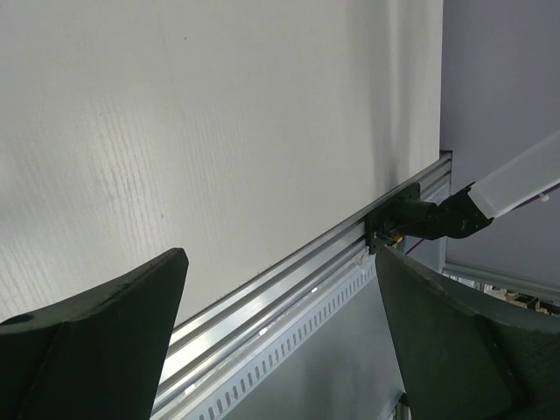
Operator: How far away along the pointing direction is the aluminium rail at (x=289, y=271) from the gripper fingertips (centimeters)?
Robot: 12.6 cm
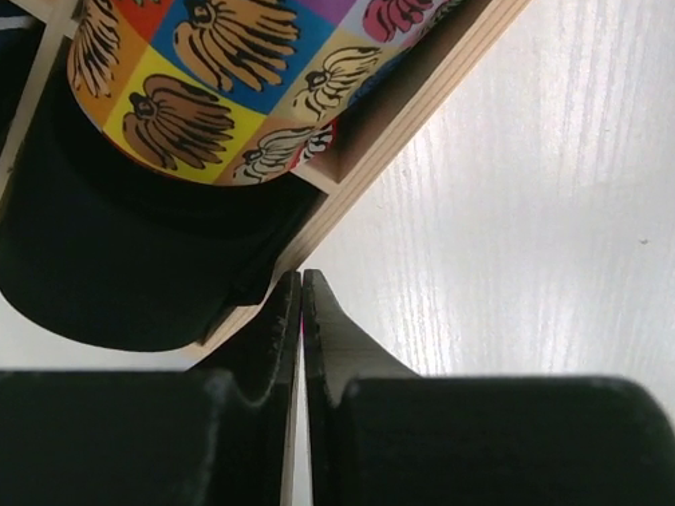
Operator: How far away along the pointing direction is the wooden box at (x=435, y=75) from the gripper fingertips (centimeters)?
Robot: 1.5 cm
